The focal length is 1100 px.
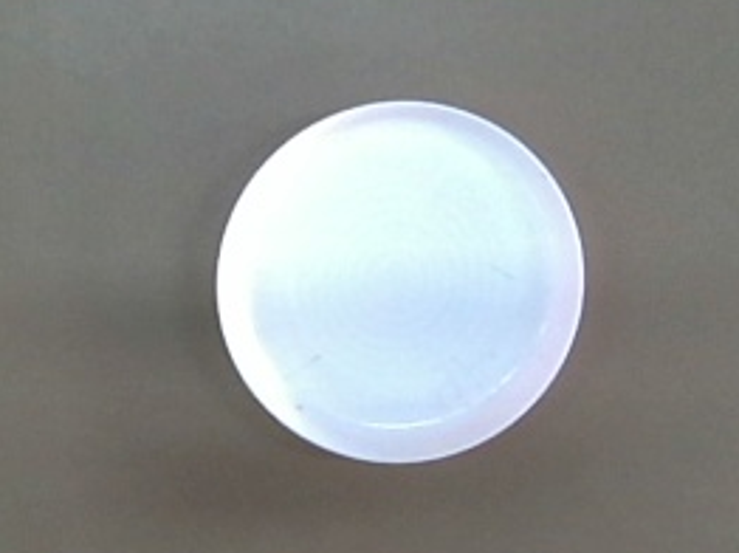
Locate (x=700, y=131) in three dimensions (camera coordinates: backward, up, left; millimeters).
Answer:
(-573, 73, -166)

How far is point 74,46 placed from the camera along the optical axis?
541 mm

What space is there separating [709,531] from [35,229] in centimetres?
39.7

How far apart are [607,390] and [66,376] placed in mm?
287

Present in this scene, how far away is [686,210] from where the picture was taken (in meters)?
0.578

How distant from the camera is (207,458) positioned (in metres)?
0.579

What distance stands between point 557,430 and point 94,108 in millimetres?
295

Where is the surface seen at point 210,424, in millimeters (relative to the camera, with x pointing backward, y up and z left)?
(-576, -79, 86)

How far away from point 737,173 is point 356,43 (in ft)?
0.674

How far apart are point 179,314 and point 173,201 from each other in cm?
5.9

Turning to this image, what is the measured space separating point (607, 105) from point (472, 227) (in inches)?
3.57

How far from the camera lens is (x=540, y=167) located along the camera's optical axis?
1.813 ft

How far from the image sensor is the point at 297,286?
1.847 feet

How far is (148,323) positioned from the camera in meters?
0.565

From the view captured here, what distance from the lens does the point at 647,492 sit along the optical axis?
1.971ft

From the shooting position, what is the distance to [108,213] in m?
0.555

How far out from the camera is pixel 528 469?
23.36 inches

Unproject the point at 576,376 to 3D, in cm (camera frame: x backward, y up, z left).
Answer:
(-58.7, -5.4, -10.8)
